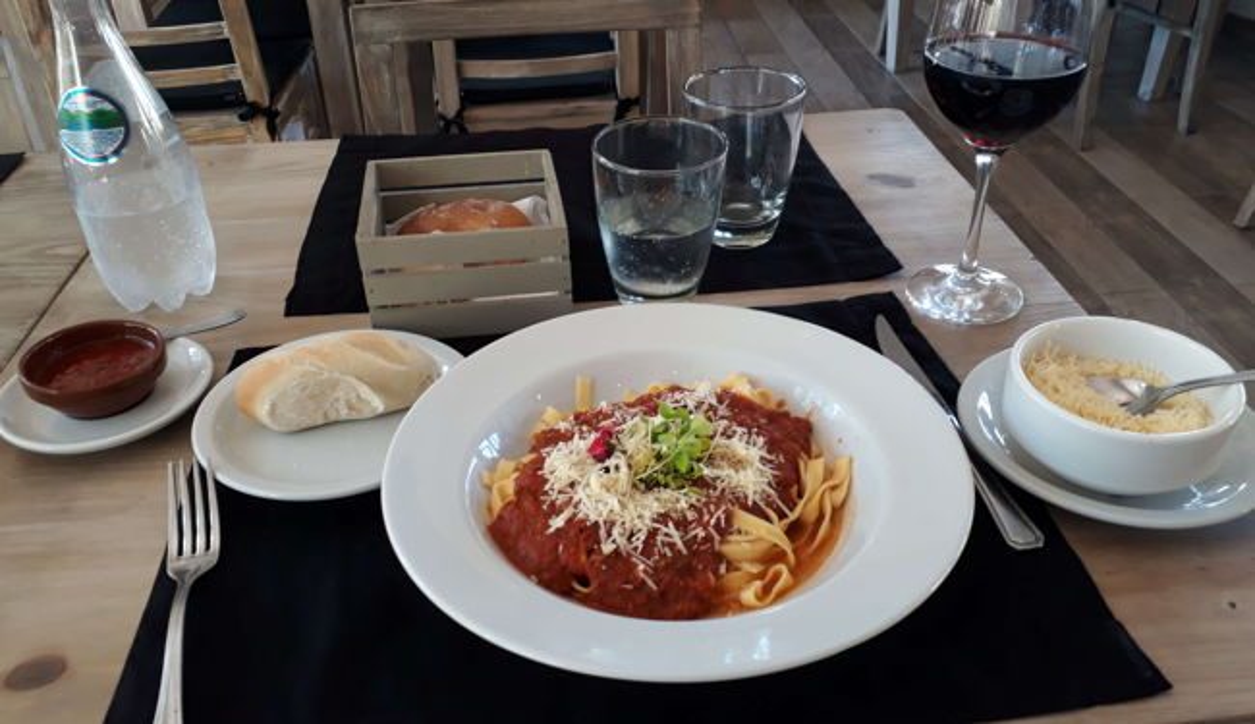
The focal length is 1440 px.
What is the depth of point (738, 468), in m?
0.732
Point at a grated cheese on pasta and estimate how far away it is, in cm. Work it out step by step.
Location: (653, 506)
Opposite edges: (549, 499), (771, 456)
Apparent span = sqrt((771 - 549)**2 + (499 - 456)**2) = 226 px
True span ~ 11.2 cm
Depth = focal length * true span / apparent span = 1440 * 11.2 / 226 = 71.4 cm
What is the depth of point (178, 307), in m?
0.940
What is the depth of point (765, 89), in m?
1.027
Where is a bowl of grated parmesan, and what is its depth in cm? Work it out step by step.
Location: (1107, 425)
Opposite edges: (1006, 377), (1228, 433)
Apparent span = sqrt((1228 - 1006)**2 + (433 - 377)**2) = 229 px
True span ~ 11.6 cm
Depth = focal length * true span / apparent span = 1440 * 11.6 / 229 = 72.9 cm
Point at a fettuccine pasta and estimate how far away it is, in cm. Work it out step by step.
Location: (669, 499)
Opposite edges: (487, 506), (846, 495)
Apparent span = sqrt((846 - 487)**2 + (506 - 495)**2) = 359 px
True span ~ 17.9 cm
Depth = focal length * true span / apparent span = 1440 * 17.9 / 359 = 71.8 cm
